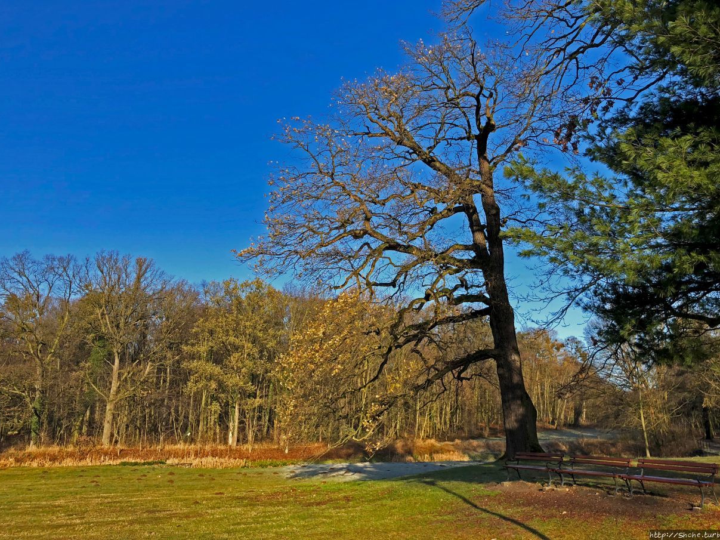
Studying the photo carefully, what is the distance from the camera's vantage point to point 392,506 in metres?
9.65

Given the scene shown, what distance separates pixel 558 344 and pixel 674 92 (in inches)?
1922

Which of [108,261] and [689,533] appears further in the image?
[108,261]

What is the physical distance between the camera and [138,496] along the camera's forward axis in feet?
48.2

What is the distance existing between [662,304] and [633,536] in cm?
300

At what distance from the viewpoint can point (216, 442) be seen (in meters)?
35.0

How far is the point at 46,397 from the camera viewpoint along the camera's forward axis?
33.2 metres

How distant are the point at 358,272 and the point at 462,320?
301cm

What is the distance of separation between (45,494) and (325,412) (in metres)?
11.3

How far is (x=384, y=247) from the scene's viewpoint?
1193 centimetres

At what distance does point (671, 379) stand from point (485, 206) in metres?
21.8

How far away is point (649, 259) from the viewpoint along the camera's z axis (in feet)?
17.6

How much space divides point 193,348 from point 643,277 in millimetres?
31913

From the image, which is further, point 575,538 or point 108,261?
point 108,261

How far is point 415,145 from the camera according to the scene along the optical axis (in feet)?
42.7

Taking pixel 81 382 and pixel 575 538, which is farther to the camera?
pixel 81 382

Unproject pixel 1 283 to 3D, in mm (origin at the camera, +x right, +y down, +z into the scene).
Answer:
(-23975, 881, 32373)

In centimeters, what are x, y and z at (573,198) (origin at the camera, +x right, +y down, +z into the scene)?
(293, -97, 650)

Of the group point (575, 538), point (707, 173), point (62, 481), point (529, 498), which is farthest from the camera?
point (62, 481)

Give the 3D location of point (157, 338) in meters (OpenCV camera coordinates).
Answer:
(-15.26, 5.13, 36.25)

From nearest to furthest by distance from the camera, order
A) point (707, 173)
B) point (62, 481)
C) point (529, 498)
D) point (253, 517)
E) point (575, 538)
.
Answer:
point (707, 173)
point (575, 538)
point (529, 498)
point (253, 517)
point (62, 481)

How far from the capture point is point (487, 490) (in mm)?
9483

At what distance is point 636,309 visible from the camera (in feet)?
22.0
